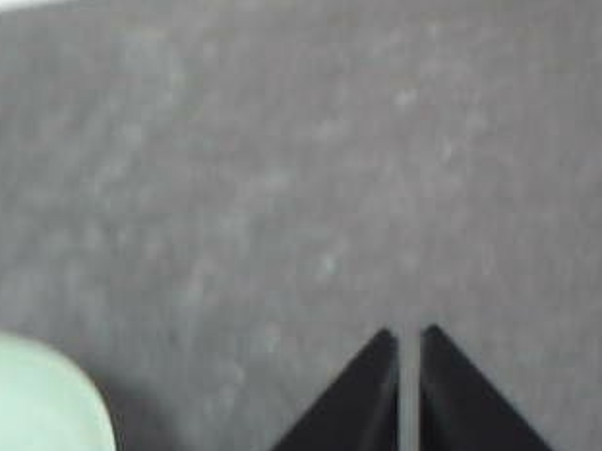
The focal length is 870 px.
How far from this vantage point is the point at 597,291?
31.2 centimetres

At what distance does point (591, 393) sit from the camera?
0.910 feet

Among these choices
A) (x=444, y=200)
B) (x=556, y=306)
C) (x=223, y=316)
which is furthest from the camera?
(x=444, y=200)

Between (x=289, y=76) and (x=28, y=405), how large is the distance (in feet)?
0.870

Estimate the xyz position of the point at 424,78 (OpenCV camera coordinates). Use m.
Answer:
(0.069, -0.083, 0.483)

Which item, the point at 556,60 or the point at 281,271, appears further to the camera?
the point at 556,60

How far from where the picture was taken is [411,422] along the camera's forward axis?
288 millimetres

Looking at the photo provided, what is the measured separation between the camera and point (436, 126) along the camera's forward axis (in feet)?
1.429

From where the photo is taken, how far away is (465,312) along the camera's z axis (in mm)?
322

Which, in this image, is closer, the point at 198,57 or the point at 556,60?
the point at 556,60

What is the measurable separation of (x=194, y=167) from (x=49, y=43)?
0.891 feet

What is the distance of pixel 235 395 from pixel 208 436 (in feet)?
0.059

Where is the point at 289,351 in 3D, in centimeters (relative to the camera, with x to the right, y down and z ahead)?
(-0.4, 4.6, 33.1)

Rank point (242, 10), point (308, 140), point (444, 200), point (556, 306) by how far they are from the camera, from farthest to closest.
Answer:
point (242, 10)
point (308, 140)
point (444, 200)
point (556, 306)

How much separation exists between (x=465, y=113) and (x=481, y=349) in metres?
0.169

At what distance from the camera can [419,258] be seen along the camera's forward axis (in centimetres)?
35.5

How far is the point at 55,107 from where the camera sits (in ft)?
1.880

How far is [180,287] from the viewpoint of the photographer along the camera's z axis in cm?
38.1

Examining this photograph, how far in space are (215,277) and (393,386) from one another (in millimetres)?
277

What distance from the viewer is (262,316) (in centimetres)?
35.2

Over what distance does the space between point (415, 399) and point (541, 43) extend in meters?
0.266

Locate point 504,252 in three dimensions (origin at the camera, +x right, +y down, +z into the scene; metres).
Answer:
(0.081, 0.011, 0.343)

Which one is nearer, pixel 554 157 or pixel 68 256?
pixel 554 157
